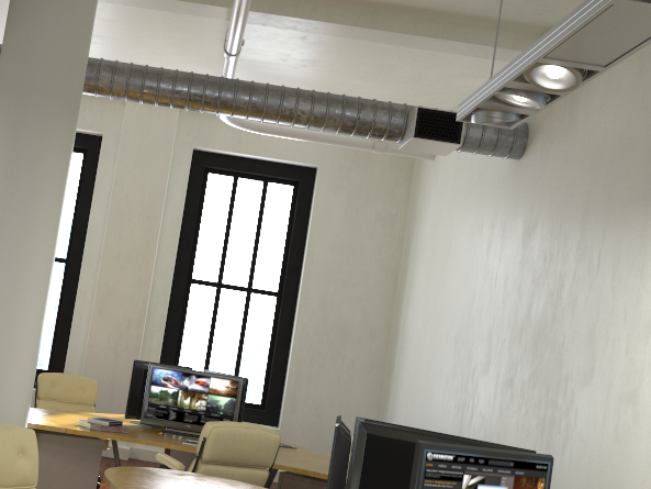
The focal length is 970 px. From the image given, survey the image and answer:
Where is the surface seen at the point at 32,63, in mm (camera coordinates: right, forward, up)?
(-1672, 5430, 1047)

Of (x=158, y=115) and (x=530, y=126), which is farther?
(x=158, y=115)

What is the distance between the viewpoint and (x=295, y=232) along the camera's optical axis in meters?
12.5

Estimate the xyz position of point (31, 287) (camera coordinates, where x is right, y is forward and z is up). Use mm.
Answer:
(-1670, 5374, -242)

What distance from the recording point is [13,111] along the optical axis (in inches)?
213

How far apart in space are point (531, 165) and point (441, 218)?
2.57 metres

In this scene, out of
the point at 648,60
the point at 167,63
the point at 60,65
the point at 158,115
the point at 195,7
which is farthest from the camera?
the point at 158,115

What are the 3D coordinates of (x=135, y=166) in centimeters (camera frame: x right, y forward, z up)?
(-233, 1183, 97)

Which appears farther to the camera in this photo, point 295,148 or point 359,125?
point 295,148

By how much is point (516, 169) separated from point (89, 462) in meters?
4.31

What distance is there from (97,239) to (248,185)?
8.45 m

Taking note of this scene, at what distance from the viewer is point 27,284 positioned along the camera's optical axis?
17.6 ft

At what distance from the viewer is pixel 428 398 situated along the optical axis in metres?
10.1

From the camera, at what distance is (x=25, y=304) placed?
5348 mm

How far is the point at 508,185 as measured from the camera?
878 cm

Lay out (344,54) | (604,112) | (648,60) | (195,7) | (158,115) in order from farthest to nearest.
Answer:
(158,115) → (344,54) → (195,7) → (604,112) → (648,60)

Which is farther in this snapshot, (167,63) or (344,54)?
(167,63)

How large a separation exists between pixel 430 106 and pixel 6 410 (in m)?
6.80

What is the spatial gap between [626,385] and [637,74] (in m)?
1.99

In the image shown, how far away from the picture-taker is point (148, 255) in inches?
463

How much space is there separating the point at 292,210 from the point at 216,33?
378 cm

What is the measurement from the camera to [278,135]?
1131 centimetres

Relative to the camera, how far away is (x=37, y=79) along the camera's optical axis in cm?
543
